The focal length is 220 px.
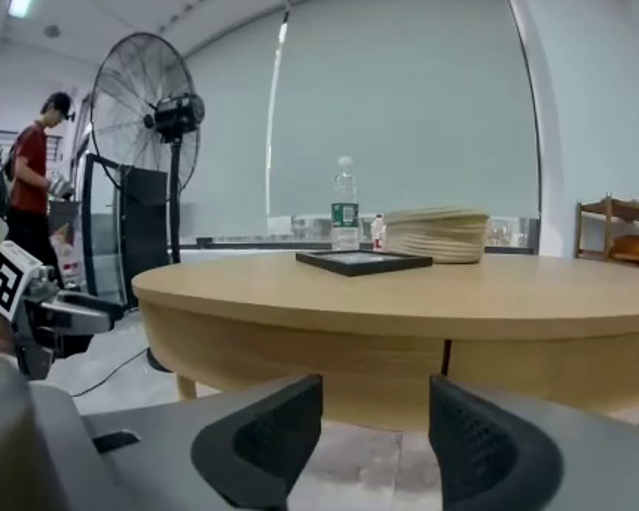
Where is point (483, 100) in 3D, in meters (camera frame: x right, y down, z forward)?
(0.965, -1.005, 0.999)

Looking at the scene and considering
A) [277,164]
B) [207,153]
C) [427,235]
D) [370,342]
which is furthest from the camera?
[207,153]

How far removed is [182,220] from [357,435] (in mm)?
2374

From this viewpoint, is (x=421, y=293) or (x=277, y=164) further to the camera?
(x=277, y=164)

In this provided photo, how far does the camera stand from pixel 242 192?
1795mm

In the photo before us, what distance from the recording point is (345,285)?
229 millimetres

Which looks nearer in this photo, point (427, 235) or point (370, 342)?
point (370, 342)

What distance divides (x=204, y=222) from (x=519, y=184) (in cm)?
245.9

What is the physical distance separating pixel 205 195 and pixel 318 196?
1.14 metres

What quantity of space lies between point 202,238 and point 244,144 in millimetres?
944

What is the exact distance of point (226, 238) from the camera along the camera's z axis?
1.97 metres

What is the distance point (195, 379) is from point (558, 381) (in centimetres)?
42.6

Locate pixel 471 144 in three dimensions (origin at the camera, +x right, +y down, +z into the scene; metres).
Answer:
(0.883, -0.691, 1.073)

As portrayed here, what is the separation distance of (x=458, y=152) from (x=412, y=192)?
1.257ft

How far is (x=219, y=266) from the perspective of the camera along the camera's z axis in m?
0.42

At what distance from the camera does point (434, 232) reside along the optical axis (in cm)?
34.3

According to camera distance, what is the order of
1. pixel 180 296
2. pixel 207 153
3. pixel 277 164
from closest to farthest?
pixel 180 296, pixel 277 164, pixel 207 153

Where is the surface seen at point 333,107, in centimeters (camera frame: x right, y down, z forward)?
(6.0, -102.9, 141.7)

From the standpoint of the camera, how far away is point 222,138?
1.86 meters

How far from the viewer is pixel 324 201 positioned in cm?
150.8

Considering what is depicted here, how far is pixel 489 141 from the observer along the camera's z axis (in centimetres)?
102.2

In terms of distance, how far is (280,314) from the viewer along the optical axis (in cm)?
17.2

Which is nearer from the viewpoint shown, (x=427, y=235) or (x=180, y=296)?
(x=180, y=296)
